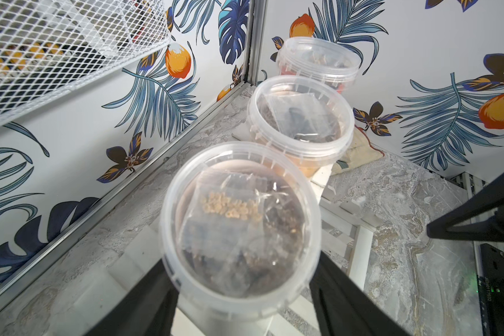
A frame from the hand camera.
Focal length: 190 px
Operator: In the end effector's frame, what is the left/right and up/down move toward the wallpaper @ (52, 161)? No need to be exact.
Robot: The sideways and vertical offset from the gripper's axis to the wallpaper @ (52, 161) is 33 cm left and 7 cm down.
